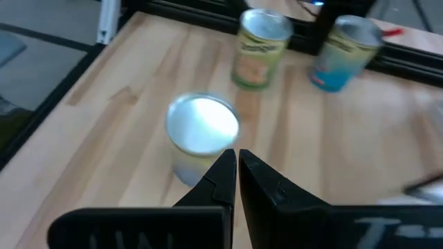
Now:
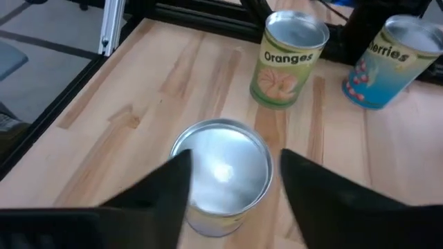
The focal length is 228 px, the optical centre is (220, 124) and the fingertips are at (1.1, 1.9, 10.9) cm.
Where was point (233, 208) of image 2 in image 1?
[212, 148]
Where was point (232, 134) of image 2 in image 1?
[213, 102]
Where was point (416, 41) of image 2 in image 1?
[359, 36]
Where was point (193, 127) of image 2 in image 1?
[184, 97]
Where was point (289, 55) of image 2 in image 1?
[260, 45]
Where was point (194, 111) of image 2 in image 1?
[184, 90]
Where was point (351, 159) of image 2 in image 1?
[310, 132]
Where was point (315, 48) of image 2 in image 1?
[280, 39]
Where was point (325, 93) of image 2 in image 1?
[294, 79]
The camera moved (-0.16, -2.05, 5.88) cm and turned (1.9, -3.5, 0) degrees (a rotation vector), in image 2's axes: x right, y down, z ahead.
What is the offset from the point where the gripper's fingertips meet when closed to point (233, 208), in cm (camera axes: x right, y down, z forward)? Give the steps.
In image 1: (212, 148)
Lens distortion: small
With the camera's turn undone = (212, 148) rotated by (-1.9, 3.5, 0) degrees = (226, 156)
Parallax in y = 156 - 208 = -52 px
Pixels from centre = 156 - 124 = 32 px
Depth = (focal length * move down - pixels from centre * move ahead) / parallax = (228 * (-2.05) - 32 * 5.88) / (-52) = (-467.4 - 188.16) / (-52) = -655.56 / (-52) = 12.6 cm
Right of the camera = (x - centre x) * depth / focal length = (233 - 220) * 12.6 / 228 = 0.7 cm
Down from the camera = (y - centre y) * depth / focal length = (208 - 124) * 12.6 / 228 = 4.6 cm
Offset = (right, down, depth) - fingertips = (0.7, 4.6, 12.6) - (1.1, 1.9, 10.9) = (-0.4, 2.7, 1.7) cm
Is that point where the fingertips would close? no
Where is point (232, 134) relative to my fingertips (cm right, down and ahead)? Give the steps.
In image 1: (213, 102)
Lens distortion: small
With the camera's turn undone = (213, 102) rotated by (-1.9, 3.5, 0) degrees = (227, 110)
Parallax in y = 110 - 134 = -24 px
Pixels from centre = 110 - 124 = -14 px
Depth = (focal length * move down - pixels from centre * move ahead) / parallax = (228 * (-2.05) - (-14) * 5.88) / (-24) = (-467.4 - (-82.32)) / (-24) = -385.08 / (-24) = 16.0 cm
Right of the camera = (x - centre x) * depth / focal length = (232 - 220) * 16.0 / 228 = 0.8 cm
Down from the camera = (y - centre y) * depth / focal length = (134 - 124) * 16.0 / 228 = 0.7 cm
Offset = (right, down, depth) - fingertips = (0.8, 0.7, 16.0) - (1.1, 1.9, 10.9) = (-0.3, -1.2, 5.1) cm
Is that point where the fingertips would close? no
